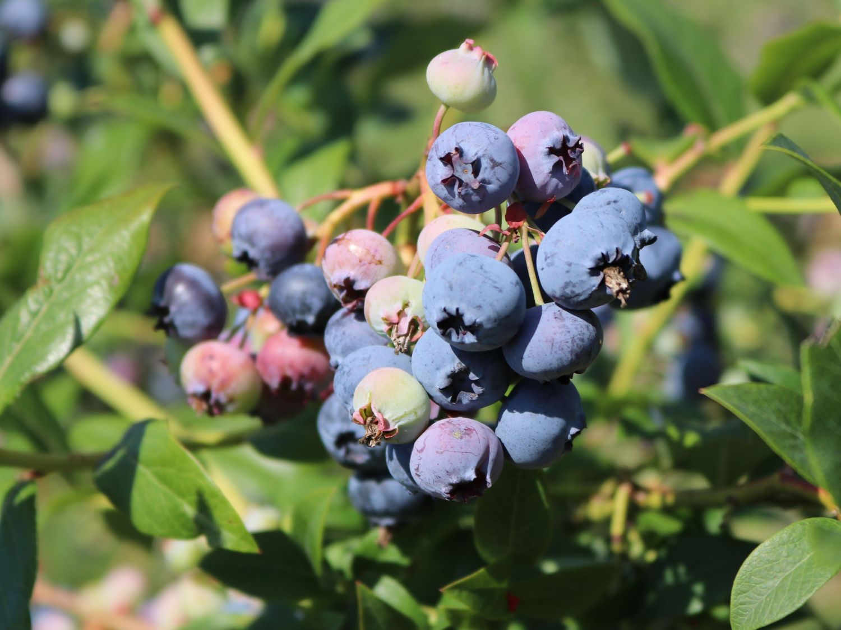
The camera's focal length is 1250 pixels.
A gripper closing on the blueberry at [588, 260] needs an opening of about 15 mm.
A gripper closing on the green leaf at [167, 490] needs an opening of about 16 mm.
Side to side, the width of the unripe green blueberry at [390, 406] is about 12 mm.
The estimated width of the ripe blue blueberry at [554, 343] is 14 mm.
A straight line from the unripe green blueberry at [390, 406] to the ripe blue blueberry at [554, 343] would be 26 mm long.
